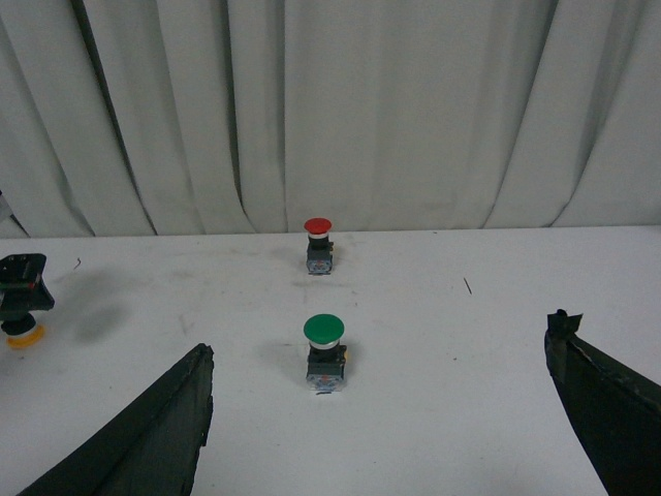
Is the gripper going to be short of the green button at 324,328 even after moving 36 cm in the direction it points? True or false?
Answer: false
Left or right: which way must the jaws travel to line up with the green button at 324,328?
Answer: left
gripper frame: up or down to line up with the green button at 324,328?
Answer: down
